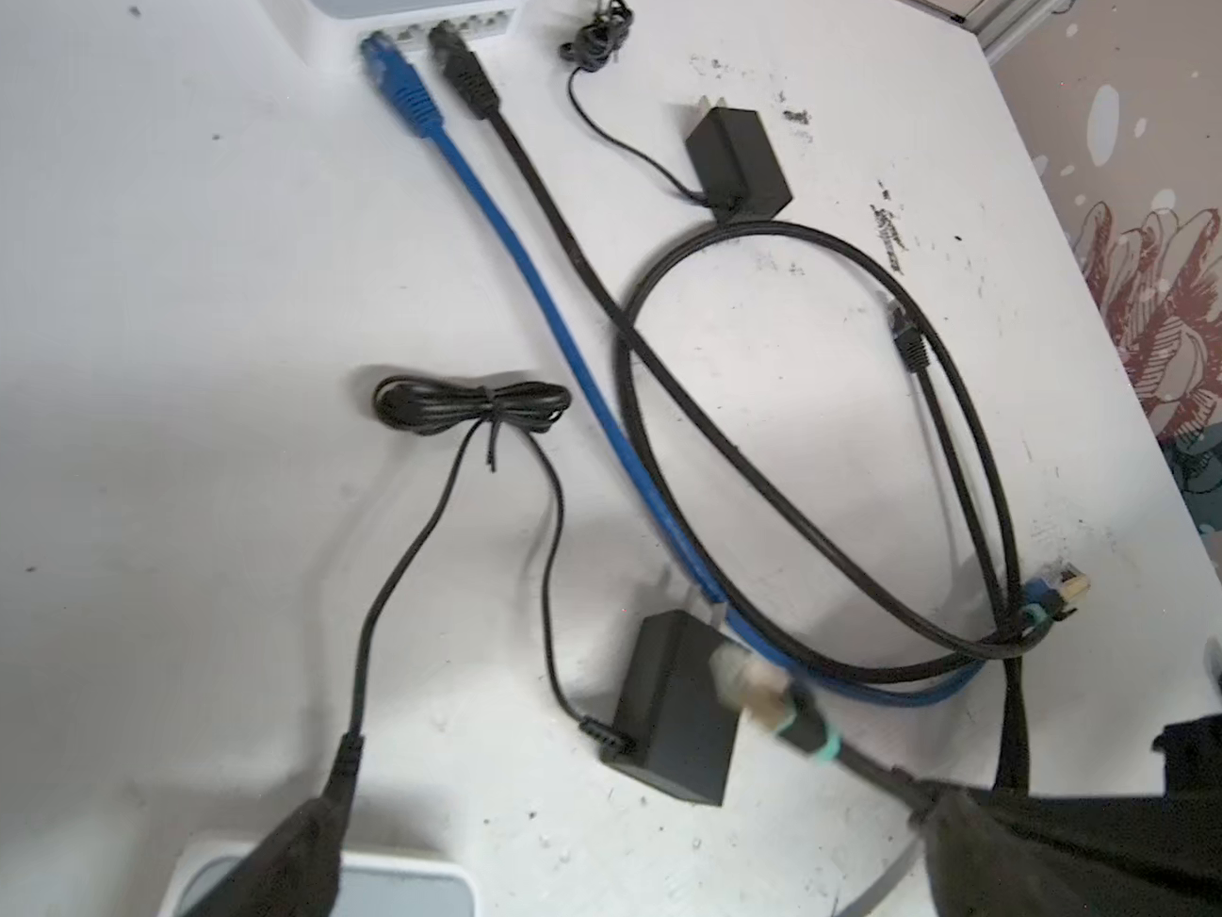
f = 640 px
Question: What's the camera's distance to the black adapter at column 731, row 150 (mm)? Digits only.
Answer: 308

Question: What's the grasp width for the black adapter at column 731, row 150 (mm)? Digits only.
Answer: 39

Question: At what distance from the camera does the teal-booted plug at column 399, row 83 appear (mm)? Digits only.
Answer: 232

